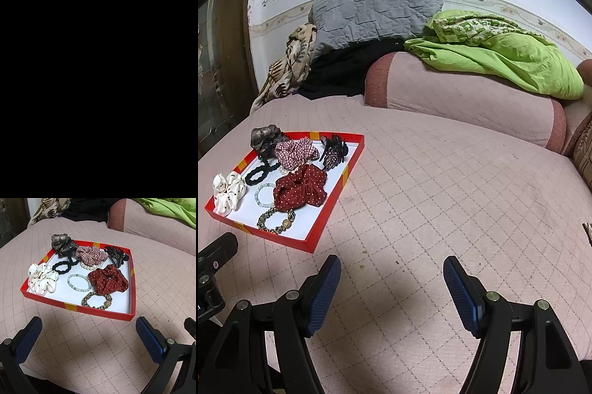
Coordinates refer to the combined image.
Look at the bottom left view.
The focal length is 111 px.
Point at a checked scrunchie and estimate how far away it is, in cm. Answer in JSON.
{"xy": [91, 254], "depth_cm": 31.9}
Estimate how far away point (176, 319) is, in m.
0.21
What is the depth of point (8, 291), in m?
0.27
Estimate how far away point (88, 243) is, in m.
0.39
